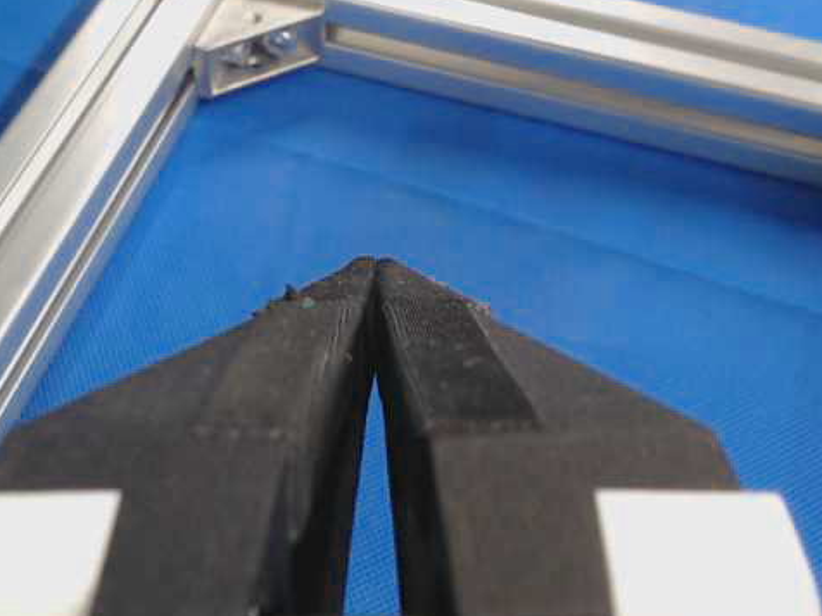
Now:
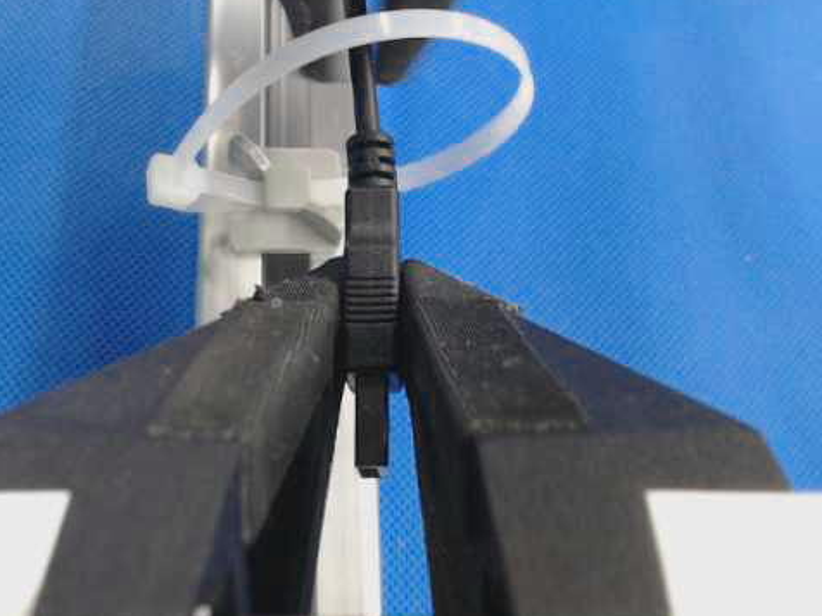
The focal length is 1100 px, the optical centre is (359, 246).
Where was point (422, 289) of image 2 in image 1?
on the gripper
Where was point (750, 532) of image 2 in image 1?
on the gripper
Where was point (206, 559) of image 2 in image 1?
on the gripper
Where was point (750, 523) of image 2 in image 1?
on the gripper
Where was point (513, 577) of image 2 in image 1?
on the gripper
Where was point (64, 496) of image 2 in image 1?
on the gripper
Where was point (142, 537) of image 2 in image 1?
on the gripper
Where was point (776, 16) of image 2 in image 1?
out of view
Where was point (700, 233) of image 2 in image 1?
out of view
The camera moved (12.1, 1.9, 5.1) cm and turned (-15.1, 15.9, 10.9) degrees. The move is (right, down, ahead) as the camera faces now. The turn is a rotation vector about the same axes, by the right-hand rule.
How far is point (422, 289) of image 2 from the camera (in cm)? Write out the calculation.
In image 1: it moves with the camera, so can't triangulate
Depth ≈ 13.3 cm
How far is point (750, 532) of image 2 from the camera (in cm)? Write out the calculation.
In image 1: it moves with the camera, so can't triangulate
Depth ≈ 6.5 cm
